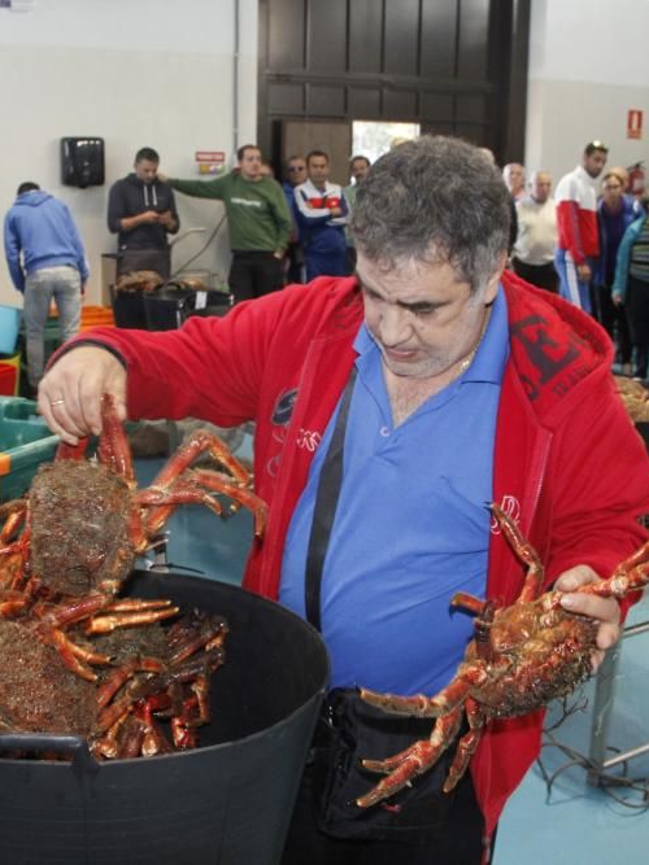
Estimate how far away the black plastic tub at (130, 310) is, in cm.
705.5
